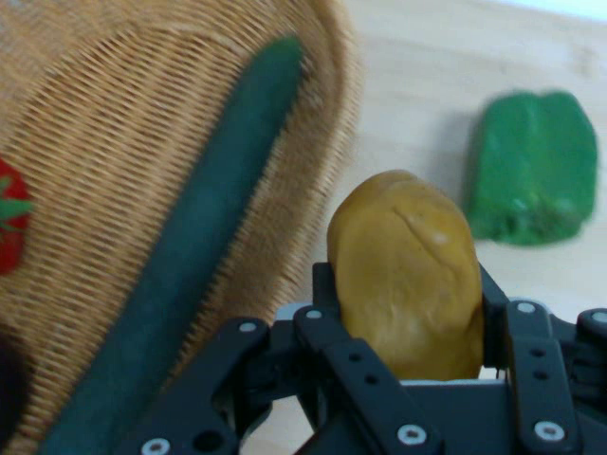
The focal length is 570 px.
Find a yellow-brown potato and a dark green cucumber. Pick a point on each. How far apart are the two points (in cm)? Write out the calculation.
Yellow-brown potato: at (406, 275), depth ≈ 15.9 cm
Dark green cucumber: at (198, 256), depth ≈ 30.3 cm
Offset across the image ≈ 8.4 cm
Depth offset = 30.3 - 15.9 = 14.4 cm
Straight-line distance = sqrt(offset across the image^2 + depth offset^2) = sqrt(8.4^2 + 14.4^2) = 16.7 cm
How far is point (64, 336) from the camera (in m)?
0.328
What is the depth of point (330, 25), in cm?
31.1
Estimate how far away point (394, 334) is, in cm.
15.3
